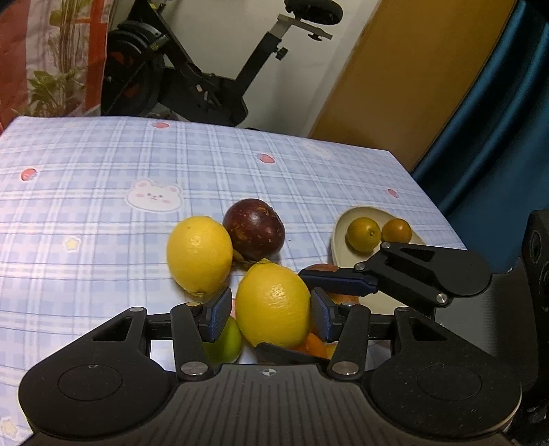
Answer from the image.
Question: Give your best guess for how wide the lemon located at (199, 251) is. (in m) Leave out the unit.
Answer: 0.053

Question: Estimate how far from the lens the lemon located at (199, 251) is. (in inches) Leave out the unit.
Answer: 7.0

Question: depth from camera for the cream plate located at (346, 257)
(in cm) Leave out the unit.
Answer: 28.8

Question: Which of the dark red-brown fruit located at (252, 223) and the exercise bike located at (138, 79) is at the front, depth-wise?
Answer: dark red-brown fruit

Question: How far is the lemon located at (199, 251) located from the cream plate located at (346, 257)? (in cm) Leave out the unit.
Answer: 18.0

